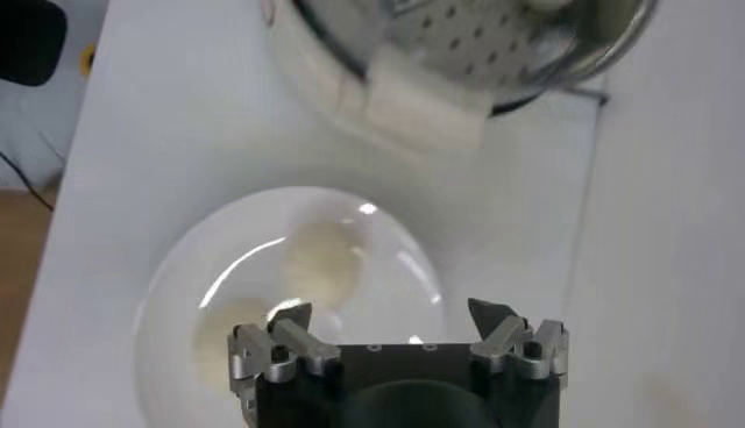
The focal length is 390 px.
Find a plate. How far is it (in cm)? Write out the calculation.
Location: (231, 276)
Endpoints: (134, 358), (414, 238)
Size in pixels = √((414 - 134)² + (358 - 238)²) = 305 px
True size ≈ 29.9 cm
Distance = focal length × true size / size in pixels = 390 × 29.9 / 305 = 38.2 cm
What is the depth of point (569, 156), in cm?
52.7
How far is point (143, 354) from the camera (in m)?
0.35
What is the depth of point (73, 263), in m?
0.34
